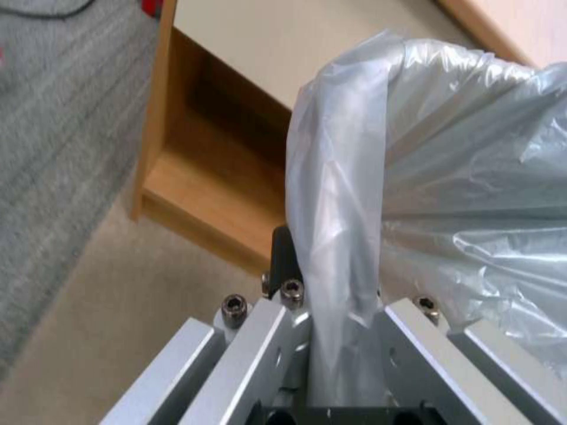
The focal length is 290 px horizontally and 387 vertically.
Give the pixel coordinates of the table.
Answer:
(195, 195)

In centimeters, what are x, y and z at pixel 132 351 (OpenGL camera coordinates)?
(-20.8, -14.2, -39.2)

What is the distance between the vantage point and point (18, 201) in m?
0.410

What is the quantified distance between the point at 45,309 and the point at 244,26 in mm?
363

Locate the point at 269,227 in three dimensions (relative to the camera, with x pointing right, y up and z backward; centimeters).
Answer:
(-2.7, -2.0, -52.9)

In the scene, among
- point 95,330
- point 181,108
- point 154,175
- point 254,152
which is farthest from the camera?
point 254,152

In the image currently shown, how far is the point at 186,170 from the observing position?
1.628 feet

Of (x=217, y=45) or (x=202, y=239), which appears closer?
(x=217, y=45)

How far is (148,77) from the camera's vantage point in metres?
0.664

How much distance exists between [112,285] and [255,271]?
228 mm

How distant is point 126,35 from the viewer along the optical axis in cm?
69.5

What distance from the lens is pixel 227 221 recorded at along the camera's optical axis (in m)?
0.487

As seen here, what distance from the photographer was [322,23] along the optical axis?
0.937ft

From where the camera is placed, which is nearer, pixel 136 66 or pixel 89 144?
pixel 89 144

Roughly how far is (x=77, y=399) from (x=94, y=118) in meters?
0.375

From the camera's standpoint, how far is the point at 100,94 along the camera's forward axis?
0.573 meters

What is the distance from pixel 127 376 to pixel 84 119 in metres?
0.365

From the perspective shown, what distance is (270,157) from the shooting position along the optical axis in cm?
62.8
